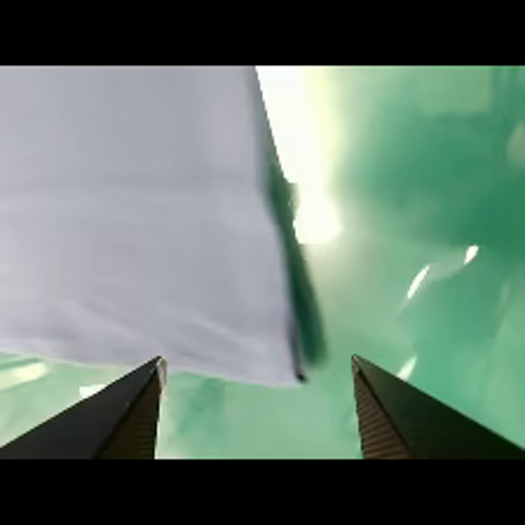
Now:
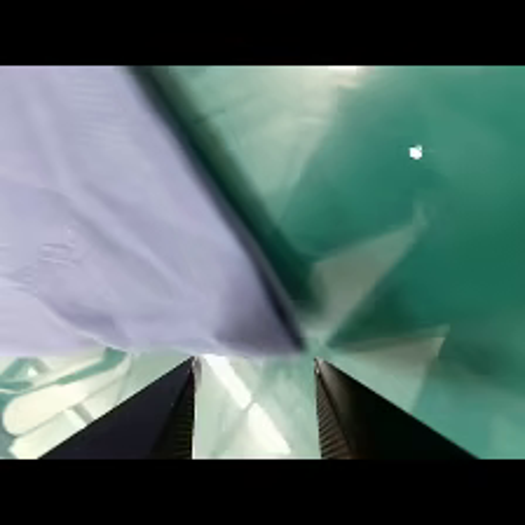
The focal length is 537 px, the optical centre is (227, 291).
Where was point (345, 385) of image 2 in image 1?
on the gripper
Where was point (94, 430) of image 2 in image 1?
on the gripper
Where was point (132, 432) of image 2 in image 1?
on the gripper
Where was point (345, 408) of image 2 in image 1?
on the gripper
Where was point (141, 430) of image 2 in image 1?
on the gripper
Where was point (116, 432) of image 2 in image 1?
on the gripper
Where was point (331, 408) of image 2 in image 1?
on the gripper
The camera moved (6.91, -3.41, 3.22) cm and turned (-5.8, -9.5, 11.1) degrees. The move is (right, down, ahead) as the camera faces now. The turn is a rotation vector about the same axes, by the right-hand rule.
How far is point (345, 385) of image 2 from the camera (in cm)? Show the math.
Same point in image 1: it moves with the camera, so can't triangulate
Depth by eye ~ 13.9 cm
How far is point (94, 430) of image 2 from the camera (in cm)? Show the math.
Same point in image 1: it moves with the camera, so can't triangulate
Depth by eye ~ 11.6 cm
